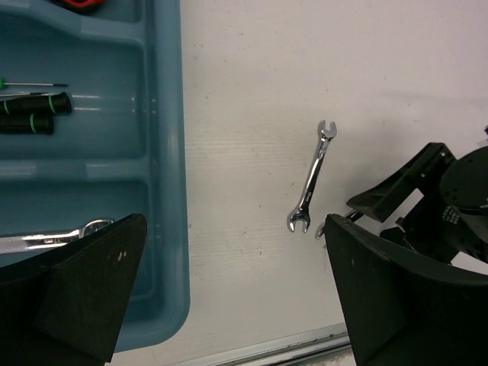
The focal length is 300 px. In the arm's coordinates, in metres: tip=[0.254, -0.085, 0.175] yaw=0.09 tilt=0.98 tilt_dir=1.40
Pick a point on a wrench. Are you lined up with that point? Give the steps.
Wrench: pixel (299, 213)
Going straight down, the gripper lands at: (182, 210)
Gap right in the image ≈ 0.142 m
Gap up in the image ≈ -0.007 m
Image right, in the arm's axes = (cos(yaw), sin(yaw)) = (cos(0.09), sin(0.09)) = (0.996, 0.090)
Image up, in the arm's axes = (-sin(yaw), cos(yaw)) = (-0.090, 0.996)
Move = gap right × image right + gap up × image up = 0.142 × (0.996, 0.090) + (-0.007) × (-0.090, 0.996) = (0.142, 0.006) m
Target = tip + move = (0.254, -0.085) + (0.142, 0.006) = (0.396, -0.079) m
Distance to move = √(0.142² + 0.006²) = 0.142 m
Lined up (within 0.02 m)? 0.142 ≥ 0.02, so no
